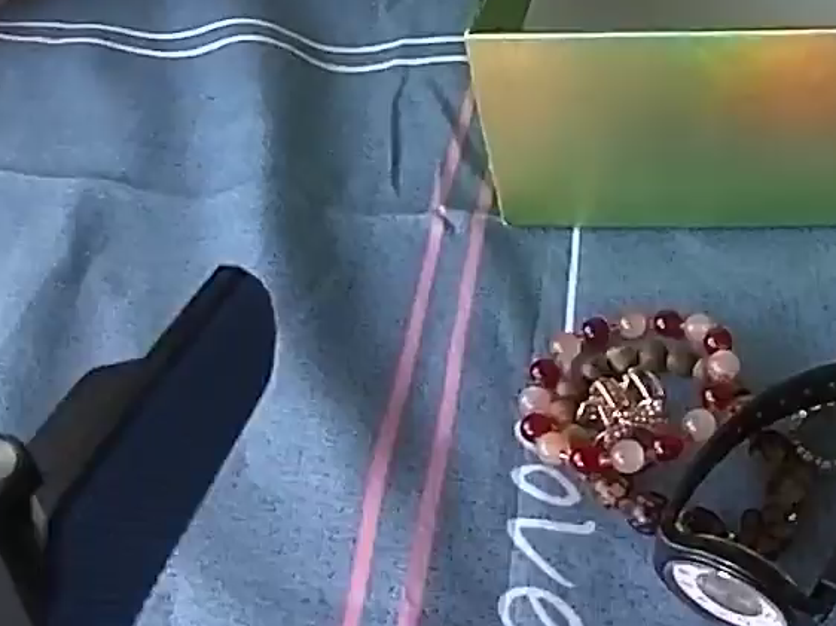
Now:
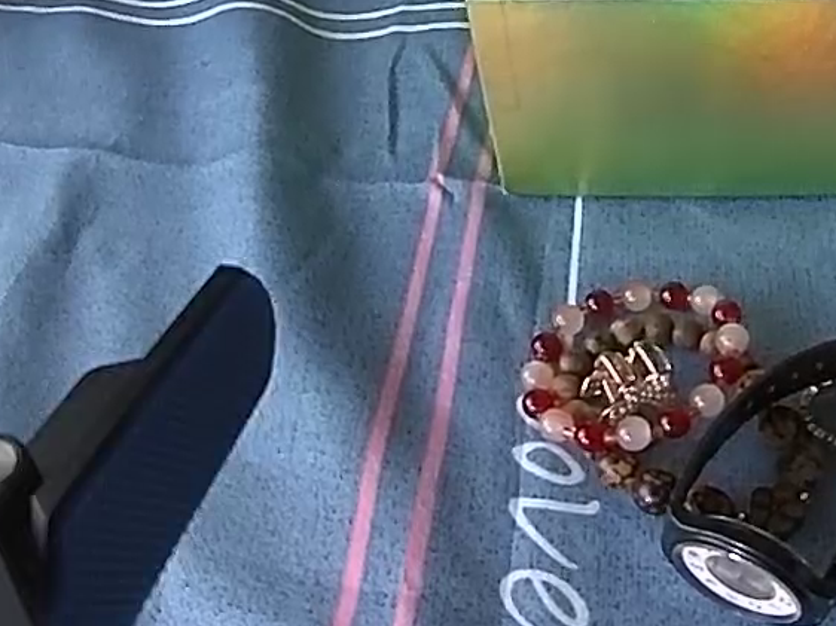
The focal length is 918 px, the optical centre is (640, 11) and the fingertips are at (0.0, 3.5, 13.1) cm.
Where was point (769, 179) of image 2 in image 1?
[761, 210]
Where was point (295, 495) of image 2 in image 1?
[300, 517]
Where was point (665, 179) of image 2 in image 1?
[661, 210]
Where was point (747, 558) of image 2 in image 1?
[735, 576]
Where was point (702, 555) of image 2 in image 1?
[692, 573]
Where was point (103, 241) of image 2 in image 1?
[111, 271]
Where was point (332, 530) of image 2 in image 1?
[336, 549]
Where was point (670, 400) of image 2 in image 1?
[662, 425]
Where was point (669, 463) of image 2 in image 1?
[662, 485]
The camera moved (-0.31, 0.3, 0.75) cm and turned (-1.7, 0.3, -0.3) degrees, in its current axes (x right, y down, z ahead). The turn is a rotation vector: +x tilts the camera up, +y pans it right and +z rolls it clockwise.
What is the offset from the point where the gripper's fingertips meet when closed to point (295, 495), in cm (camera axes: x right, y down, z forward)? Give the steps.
Match in image 1: (300, 517)
Lens distortion: too large to triangulate
Depth by eye: about 18.7 cm
Right of the camera: about -8.3 cm
Down from the camera: about 11.7 cm
From the fingertips = (right, down, depth) - fingertips = (-8.3, 11.7, 18.7) - (0.0, 3.5, 13.1) = (-8.3, 8.2, 5.6) cm
Between the fingers? no
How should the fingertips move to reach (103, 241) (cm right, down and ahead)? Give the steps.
Match in image 1: (111, 271)
Lens distortion: too large to triangulate
Depth by eye: about 26.1 cm
Right of the camera: about -17.9 cm
Down from the camera: about 7.7 cm
From the fingertips = (right, down, depth) - fingertips = (-17.9, 7.7, 26.1) - (0.0, 3.5, 13.1) = (-17.9, 4.2, 13.0) cm
Between the fingers? no
